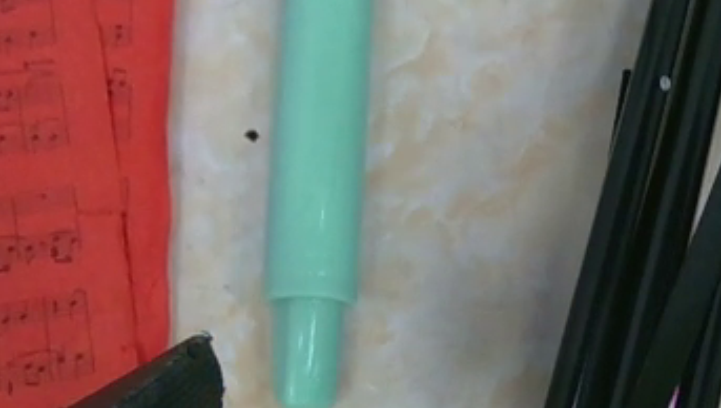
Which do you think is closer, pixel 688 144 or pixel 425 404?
pixel 688 144

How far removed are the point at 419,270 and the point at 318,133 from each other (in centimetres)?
6.1

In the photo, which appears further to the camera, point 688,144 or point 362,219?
point 362,219

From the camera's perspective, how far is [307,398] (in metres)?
0.297

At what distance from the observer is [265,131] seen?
340mm

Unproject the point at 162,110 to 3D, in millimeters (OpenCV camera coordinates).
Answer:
(-68, -33, 334)

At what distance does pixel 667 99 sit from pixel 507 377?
0.111 m

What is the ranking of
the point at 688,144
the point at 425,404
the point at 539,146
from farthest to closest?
1. the point at 539,146
2. the point at 425,404
3. the point at 688,144

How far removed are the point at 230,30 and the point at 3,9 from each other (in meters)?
0.077

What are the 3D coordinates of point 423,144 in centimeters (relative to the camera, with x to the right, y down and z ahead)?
(2.4, -2.2, 34.1)

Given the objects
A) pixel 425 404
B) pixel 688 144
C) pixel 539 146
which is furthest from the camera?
pixel 539 146

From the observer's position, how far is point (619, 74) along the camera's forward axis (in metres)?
0.352

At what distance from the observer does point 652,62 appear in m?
0.282

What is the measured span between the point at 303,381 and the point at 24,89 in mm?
143

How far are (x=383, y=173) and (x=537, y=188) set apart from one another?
5.8 centimetres

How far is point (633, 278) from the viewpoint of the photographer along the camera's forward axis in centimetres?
26.2

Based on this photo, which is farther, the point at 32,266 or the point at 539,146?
the point at 539,146

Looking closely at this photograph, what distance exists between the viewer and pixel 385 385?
0.315 m

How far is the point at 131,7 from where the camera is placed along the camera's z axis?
343mm

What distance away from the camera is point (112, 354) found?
31.0 centimetres

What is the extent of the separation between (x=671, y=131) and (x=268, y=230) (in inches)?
5.38

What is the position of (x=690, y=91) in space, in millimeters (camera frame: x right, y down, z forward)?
(106, -36, 282)

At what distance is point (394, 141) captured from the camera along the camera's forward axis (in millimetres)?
341
